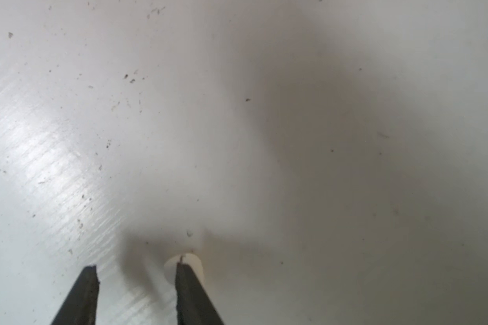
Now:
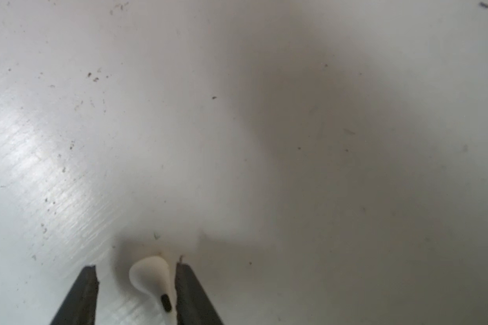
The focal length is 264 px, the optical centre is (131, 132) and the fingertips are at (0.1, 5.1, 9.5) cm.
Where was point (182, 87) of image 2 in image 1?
[216, 89]
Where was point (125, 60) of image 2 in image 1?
[161, 63]
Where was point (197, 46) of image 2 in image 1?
[231, 49]
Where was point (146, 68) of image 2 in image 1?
[181, 70]
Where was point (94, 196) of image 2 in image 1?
[129, 193]
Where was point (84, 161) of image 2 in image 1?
[119, 160]
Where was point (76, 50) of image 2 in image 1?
[114, 52]
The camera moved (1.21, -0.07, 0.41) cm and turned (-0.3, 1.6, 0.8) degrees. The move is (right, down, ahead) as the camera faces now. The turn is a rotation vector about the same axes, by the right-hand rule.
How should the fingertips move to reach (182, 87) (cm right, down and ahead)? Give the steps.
Match in image 1: (216, 89)
Lens distortion: small
Corrected for the turn = (216, 89) rotated by (0.3, -1.6, -0.8) degrees = (207, 87)
Parallax in x = 207 - 182 = 25 px
Pixels from centre = 207 - 131 = 76 px
Depth = (focal length · move right - pixels from centre · move ahead) / parallax = (264 · 1.21 - 76 · 0.41) / 25 = (319.44 - 31.16) / 25 = 288.28 / 25 = 11.5 cm
Right of the camera ≈ 2.2 cm
Down from the camera ≈ -1.8 cm
Offset = (right, down, depth) - fingertips = (2.2, -1.8, 11.5) - (0.1, 5.1, 9.5) = (2.1, -6.9, 2.0) cm
Between the fingers? no
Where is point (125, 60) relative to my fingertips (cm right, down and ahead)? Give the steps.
Match in image 1: (161, 63)
Lens distortion: small
Corrected for the turn = (161, 63) rotated by (0.3, -1.6, -0.8) degrees = (153, 61)
Parallax in x = 153 - 125 = 28 px
Pixels from centre = 153 - 131 = 22 px
Depth = (focal length · move right - pixels from centre · move ahead) / parallax = (264 · 1.21 - 22 · 0.41) / 28 = (319.44 - 9.02) / 28 = 310.42 / 28 = 11.1 cm
Right of the camera ≈ -0.3 cm
Down from the camera ≈ -2.8 cm
Offset = (right, down, depth) - fingertips = (-0.3, -2.8, 11.1) - (0.1, 5.1, 9.5) = (-0.4, -7.9, 1.6) cm
Between the fingers? no
